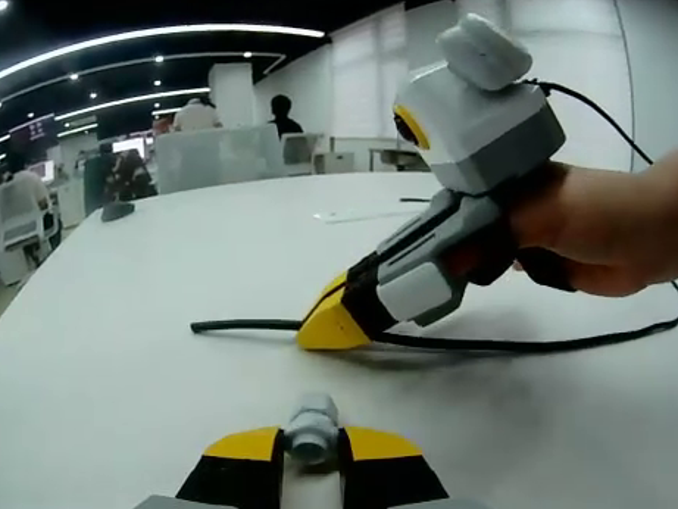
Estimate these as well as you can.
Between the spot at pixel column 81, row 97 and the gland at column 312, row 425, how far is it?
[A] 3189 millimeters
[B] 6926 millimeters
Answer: B
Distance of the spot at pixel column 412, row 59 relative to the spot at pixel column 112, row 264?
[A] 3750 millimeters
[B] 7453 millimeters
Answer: A
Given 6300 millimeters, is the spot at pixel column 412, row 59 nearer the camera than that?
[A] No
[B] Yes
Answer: B
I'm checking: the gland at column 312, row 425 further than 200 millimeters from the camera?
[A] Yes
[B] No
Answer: B
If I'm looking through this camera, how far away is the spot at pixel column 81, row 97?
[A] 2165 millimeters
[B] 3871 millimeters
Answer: B
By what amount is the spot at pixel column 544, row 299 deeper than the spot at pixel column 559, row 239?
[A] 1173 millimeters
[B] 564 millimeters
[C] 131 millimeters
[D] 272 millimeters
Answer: C
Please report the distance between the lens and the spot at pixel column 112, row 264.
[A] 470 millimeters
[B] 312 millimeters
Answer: B
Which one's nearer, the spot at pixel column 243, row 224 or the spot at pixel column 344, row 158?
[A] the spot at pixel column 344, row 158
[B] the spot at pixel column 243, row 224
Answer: B
